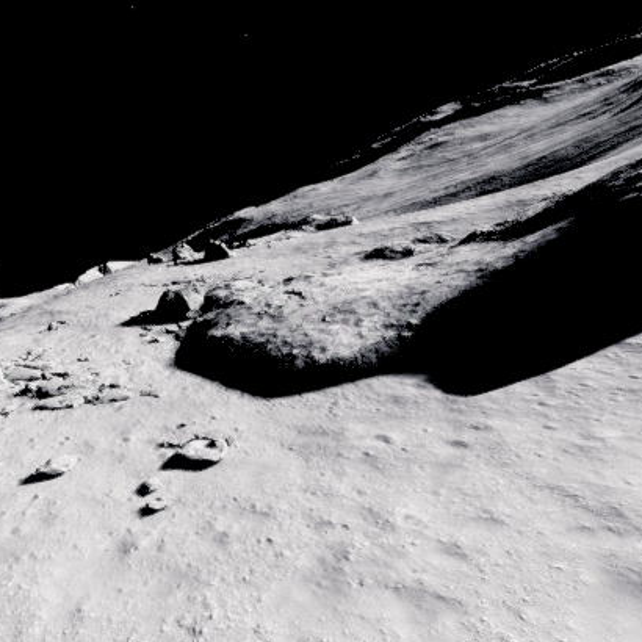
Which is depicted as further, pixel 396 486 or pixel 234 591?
pixel 396 486

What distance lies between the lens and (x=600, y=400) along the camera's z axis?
43.6 ft

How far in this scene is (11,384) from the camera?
18.9m

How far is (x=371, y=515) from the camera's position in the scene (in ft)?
30.5

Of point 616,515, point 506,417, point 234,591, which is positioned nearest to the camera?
point 234,591

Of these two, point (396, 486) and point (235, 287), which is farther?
point (235, 287)

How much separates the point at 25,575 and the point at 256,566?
4.43 metres

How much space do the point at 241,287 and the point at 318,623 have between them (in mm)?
27752

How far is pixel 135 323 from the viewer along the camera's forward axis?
30.3 meters

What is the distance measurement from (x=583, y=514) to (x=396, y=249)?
30.0m

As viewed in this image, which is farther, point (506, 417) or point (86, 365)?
point (86, 365)

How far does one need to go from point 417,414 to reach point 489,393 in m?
2.32

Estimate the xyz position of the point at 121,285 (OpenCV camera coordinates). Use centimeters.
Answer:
(-2062, -344, 4998)

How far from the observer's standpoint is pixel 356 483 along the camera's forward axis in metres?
10.7

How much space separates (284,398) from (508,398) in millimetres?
7032

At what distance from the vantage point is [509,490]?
9527 mm

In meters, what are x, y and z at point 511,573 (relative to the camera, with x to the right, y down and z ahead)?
(2.72, 3.69, 7.27)

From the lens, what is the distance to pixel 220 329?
23.5 meters

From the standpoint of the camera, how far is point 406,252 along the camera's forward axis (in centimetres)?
3635

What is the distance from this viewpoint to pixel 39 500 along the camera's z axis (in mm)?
10935

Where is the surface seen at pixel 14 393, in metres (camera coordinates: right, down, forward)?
(-12.07, 2.89, 18.29)

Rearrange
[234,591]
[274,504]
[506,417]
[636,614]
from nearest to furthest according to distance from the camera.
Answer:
[636,614], [234,591], [274,504], [506,417]

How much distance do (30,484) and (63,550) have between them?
350 cm
